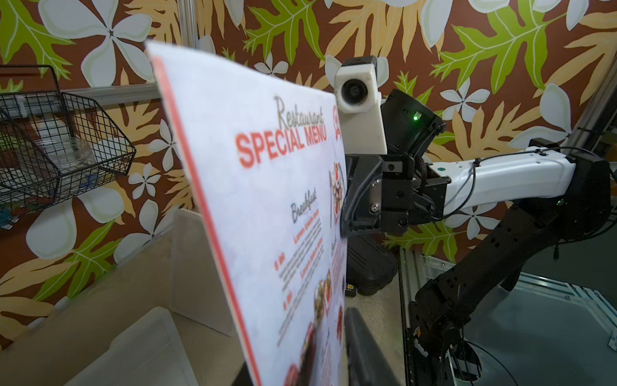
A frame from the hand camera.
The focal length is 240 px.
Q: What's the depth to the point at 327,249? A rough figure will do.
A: 5 in.
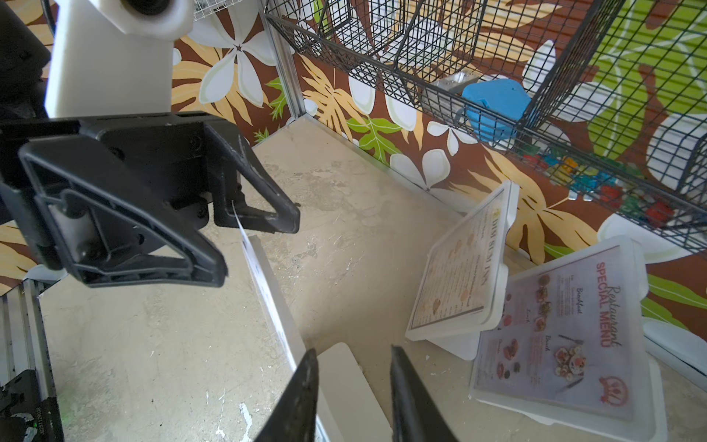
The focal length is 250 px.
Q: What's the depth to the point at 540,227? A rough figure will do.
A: 17 in.
